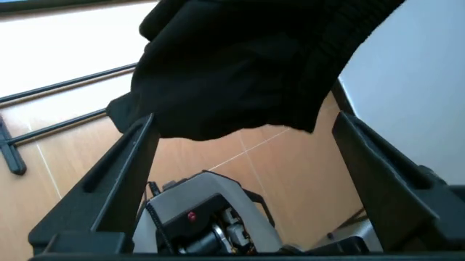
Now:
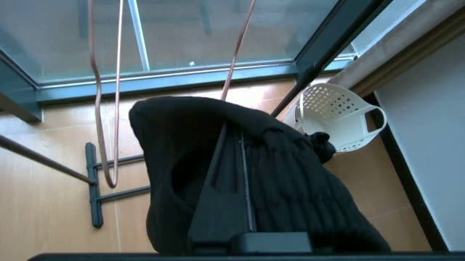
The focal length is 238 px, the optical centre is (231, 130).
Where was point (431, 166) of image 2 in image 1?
[352, 66]
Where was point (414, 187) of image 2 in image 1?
[339, 88]
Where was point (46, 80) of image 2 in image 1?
out of view
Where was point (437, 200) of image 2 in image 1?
[356, 95]
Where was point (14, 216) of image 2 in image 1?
out of view
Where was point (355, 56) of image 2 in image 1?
out of view
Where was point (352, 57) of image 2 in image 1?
out of view
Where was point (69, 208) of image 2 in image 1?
out of view
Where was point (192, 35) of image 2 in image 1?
out of view
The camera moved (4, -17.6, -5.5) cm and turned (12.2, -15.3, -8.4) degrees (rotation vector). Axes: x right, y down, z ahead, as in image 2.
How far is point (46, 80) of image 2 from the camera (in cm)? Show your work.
Same point in image 1: out of view, so can't triangulate
Depth by eye ~ 118.7 cm
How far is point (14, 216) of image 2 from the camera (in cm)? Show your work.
Same point in image 1: out of view, so can't triangulate
Depth by eye ~ 101.4 cm
